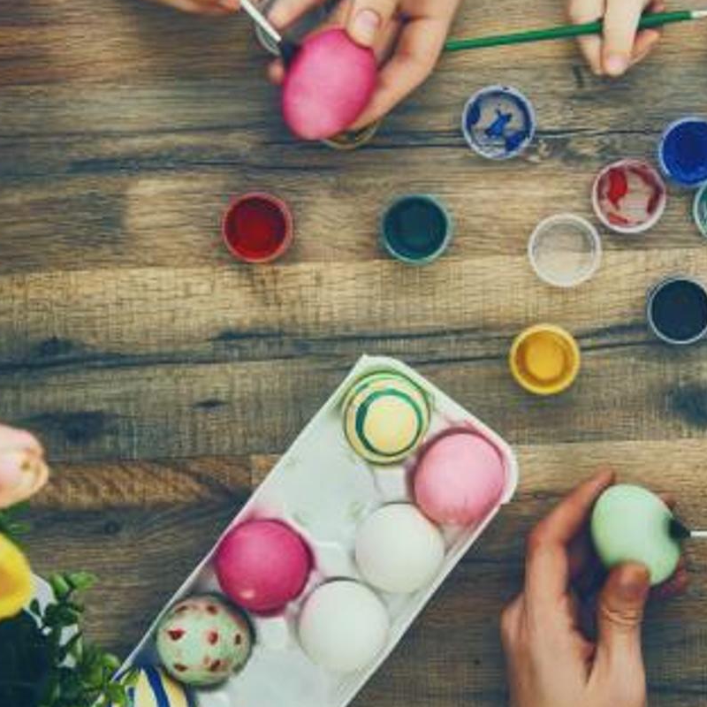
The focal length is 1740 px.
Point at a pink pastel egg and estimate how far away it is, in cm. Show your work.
Location: (326, 84)
Edges: (302, 139), (348, 37)
Size in pixels = sqrt((348 - 302)^2 + (139 - 37)^2) = 112 px
Actual size ≈ 5.3 cm
Distance = focal length * actual size / size in pixels = 1740 * 5.3 / 112 = 82.3 cm
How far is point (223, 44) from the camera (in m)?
0.894
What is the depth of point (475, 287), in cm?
89.7
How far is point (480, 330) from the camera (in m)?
0.897
